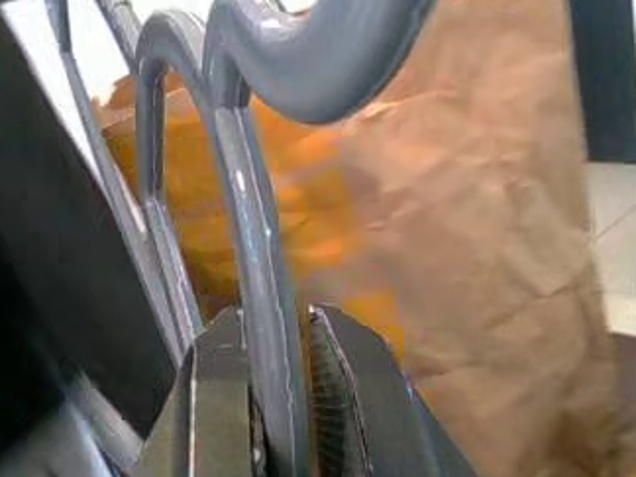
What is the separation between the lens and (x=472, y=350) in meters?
0.321

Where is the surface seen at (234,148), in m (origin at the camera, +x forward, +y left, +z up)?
(0.083, 0.009, 0.010)

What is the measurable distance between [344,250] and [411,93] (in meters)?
0.067

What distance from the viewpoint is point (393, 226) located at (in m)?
0.305

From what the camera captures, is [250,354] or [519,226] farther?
[519,226]

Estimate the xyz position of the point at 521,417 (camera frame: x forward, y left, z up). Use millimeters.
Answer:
(337, -82, -73)

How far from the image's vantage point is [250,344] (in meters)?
0.083

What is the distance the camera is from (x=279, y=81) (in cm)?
6.7

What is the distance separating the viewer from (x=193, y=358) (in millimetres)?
83

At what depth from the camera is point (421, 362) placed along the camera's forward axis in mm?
311

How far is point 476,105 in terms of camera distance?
32.7cm

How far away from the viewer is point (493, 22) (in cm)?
34.4

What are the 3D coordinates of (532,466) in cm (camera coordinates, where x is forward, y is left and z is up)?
(34.3, -8.8, -9.4)

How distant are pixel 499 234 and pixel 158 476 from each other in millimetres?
274

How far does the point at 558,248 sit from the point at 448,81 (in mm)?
95

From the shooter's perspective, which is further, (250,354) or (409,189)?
(409,189)

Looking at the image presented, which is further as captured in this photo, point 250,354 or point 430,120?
point 430,120

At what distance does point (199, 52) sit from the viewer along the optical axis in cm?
8.7

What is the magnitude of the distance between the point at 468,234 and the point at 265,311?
24.6 centimetres

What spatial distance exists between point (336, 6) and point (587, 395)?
0.346 meters

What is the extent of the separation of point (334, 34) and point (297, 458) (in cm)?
4.2
